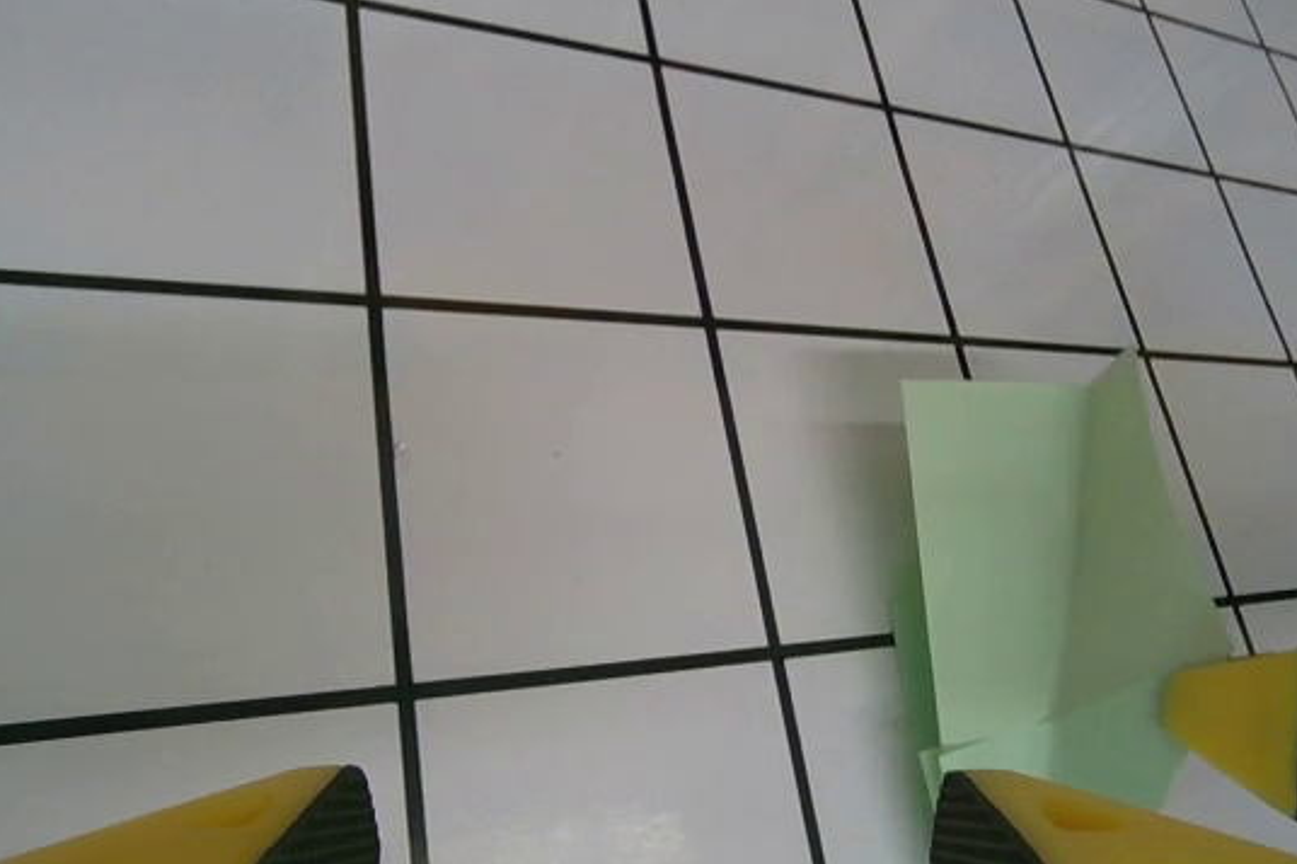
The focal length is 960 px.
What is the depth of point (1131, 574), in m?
0.248
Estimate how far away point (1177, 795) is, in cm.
30.1
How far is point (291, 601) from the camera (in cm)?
21.2
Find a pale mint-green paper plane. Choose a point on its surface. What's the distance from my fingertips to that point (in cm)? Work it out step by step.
Where the fingertips would meet: pixel (655, 814), depth: about 9.4 cm
Pale mint-green paper plane: pixel (1051, 606), depth: about 26.6 cm
Forward = object depth - fingertip depth = 26.6 - 9.4 = 17.2 cm
Right of the fingertips: about 11.3 cm
Down from the fingertips: about 0.5 cm
Total distance = sqrt(forward^2 + right^2 + down^2) = sqrt(17.2^2 + 11.3^2 + 0.5^2) = 20.6 cm
